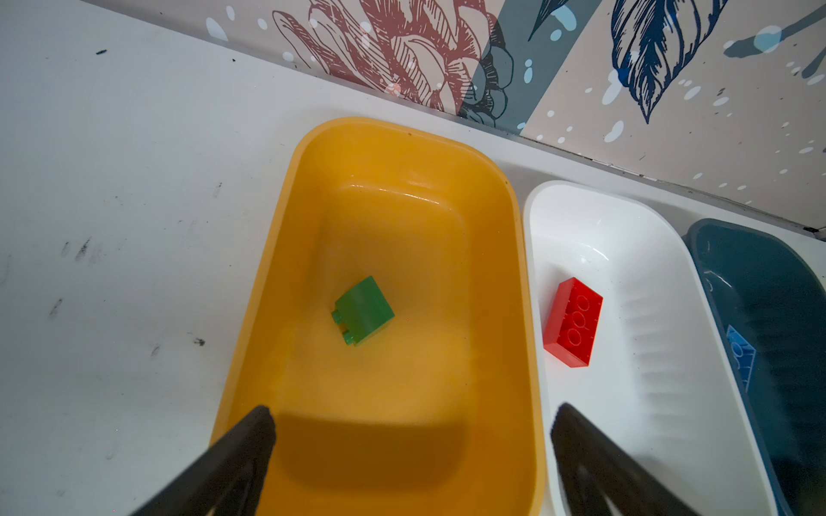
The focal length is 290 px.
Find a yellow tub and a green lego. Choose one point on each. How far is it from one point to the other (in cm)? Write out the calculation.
Yellow tub: at (408, 420), depth ≈ 20.3 cm
Green lego: at (362, 312), depth ≈ 19.5 cm
Offset across the image ≈ 7.8 cm
Depth offset = 20.3 - 19.5 = 0.8 cm
Total distance = √(offset across the image² + depth offset²) = √(7.8² + 0.8²) = 7.8 cm
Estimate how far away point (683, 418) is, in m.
0.229
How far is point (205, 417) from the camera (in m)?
0.178
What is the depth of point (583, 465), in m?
0.078
